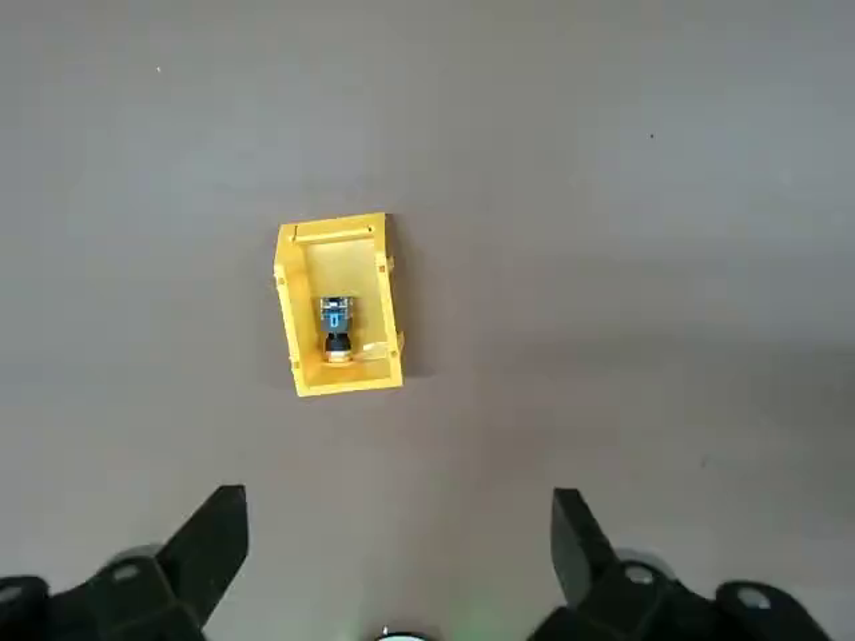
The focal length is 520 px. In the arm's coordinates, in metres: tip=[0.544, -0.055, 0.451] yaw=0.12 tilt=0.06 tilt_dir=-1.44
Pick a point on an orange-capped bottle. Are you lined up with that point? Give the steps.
Orange-capped bottle: at (334, 329)
Going straight down, the gripper lands at: (428, 297)
Error right in the picture ≈ -0.102 m
Error up in the picture ≈ -0.028 m
Picture right, in the arm's axes = (cos(yaw), sin(yaw)) = (cos(0.12), sin(0.12)) = (0.993, 0.120)
Picture up, in the arm's axes = (-sin(yaw), cos(yaw)) = (-0.120, 0.993)
Move = error right · picture right + error up · picture up = -0.102 · (0.993, 0.120) + (-0.028) · (-0.120, 0.993) = (-0.098, -0.040) m
Goal = tip + move = (0.544, -0.055) + (-0.098, -0.040) = (0.446, -0.095) m
Distance to move = √((-0.098)² + (-0.040)²) = 0.106 m
Lined up (within 0.02 m)? 0.106 ≥ 0.02, so no
